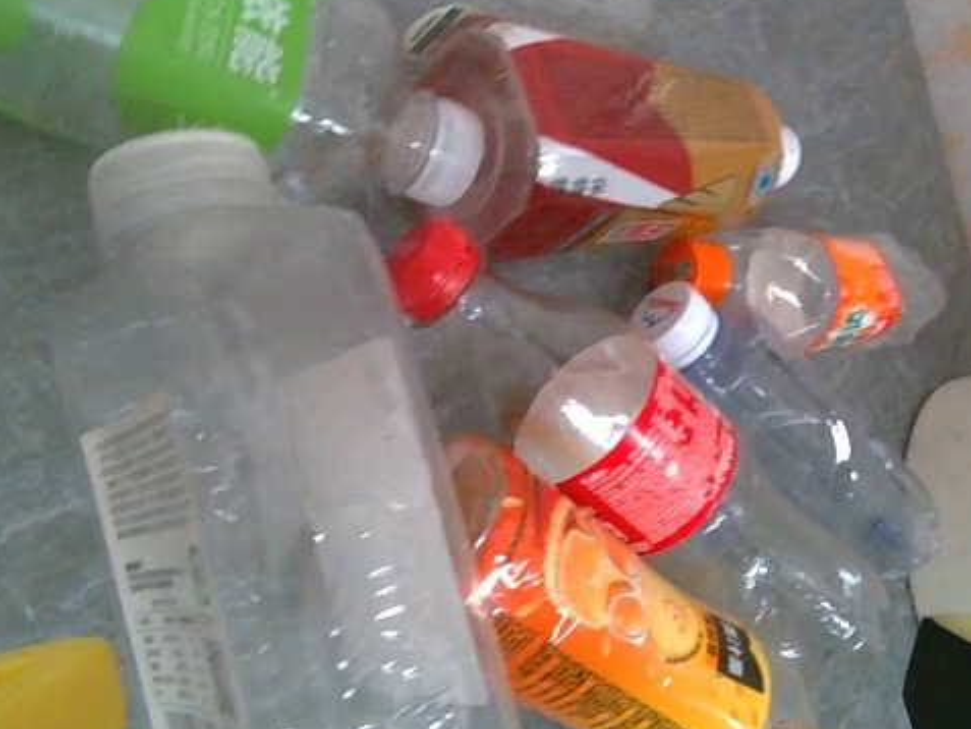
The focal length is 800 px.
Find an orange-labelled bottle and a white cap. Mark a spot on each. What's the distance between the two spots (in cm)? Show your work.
Orange-labelled bottle: pixel (644, 656), depth ≈ 22.8 cm
White cap: pixel (184, 174), depth ≈ 17.5 cm
Difference in the image plane ≈ 16.7 cm
Depth difference = 22.8 - 17.5 = 5.3 cm
Straight-line distance = sqrt(difference in the image plane^2 + depth difference^2) = sqrt(16.7^2 + 5.3^2) = 17.5 cm
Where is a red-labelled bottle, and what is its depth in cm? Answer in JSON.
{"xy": [644, 455], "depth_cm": 24.7}
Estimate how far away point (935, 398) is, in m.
0.48
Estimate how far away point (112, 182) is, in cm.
17.3
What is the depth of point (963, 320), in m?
0.55
